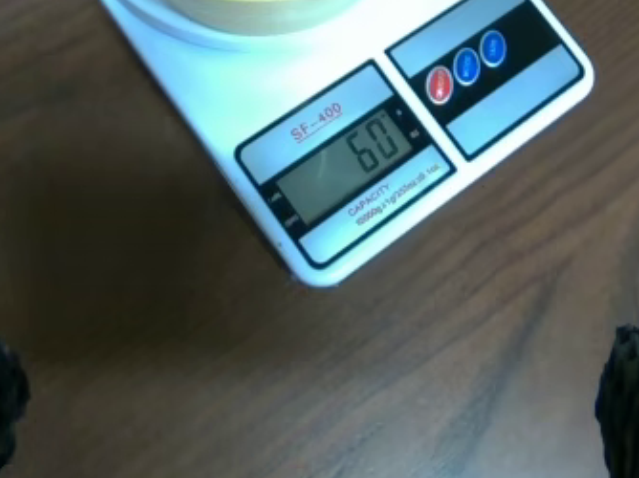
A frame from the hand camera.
What's the left-right separation from the fingertips to the scale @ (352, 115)?
That's 15 millimeters right.
Would the gripper still be short of the display after advancing 300 millimeters in the direction it points?
Nope.
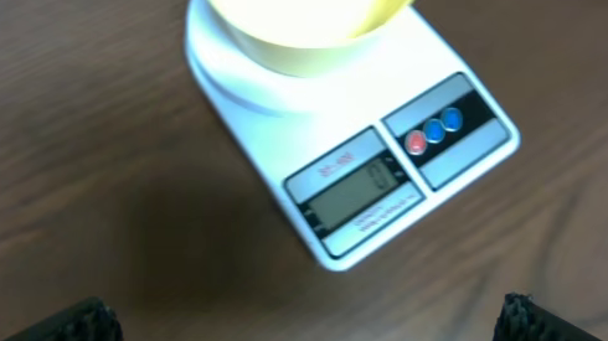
What's the left-right separation from the fingertips to the display?
That's 37 millimeters right.
Would the gripper still be short of the yellow scoop after advancing 400 millimeters in the direction it points?
Nope.
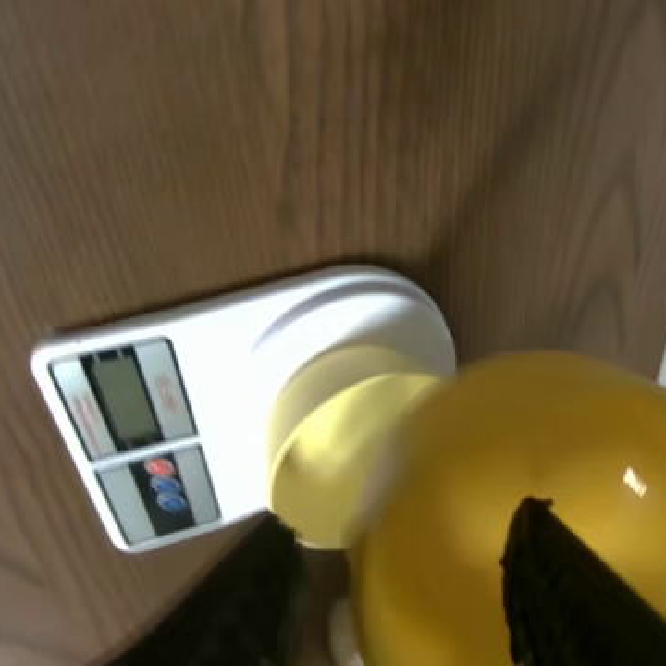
What's the left-right separation from the fingertips to the scale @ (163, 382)?
That's 119 millimeters left.
Would the gripper still be short of the scale after advancing 80 millimeters in the direction it points?
Yep.
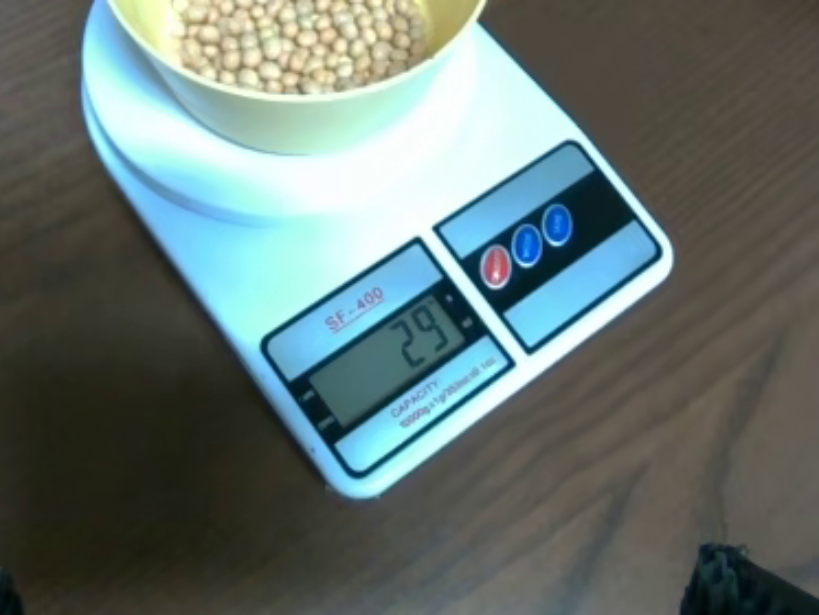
What's the left-right separation from the fingertips to the display?
That's 21 millimeters right.
Would the gripper still be short of the display after advancing 200 millimeters in the direction it points?
Nope.
